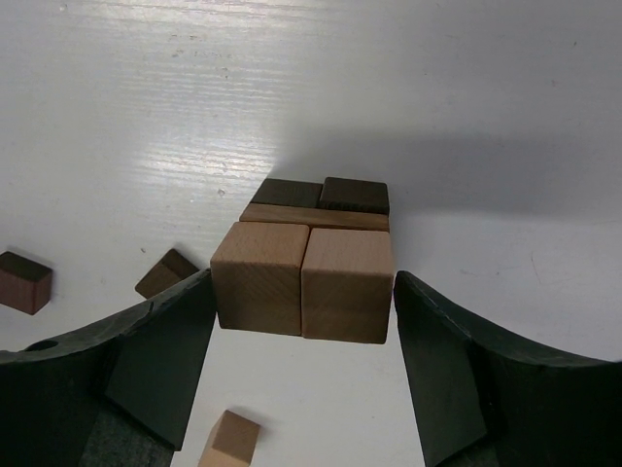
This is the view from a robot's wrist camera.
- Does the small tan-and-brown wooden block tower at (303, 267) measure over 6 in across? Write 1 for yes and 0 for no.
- 0
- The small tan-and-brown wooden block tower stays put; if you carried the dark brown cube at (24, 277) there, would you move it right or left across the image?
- Right
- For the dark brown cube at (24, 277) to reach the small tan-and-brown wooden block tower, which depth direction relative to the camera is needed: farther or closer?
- Closer
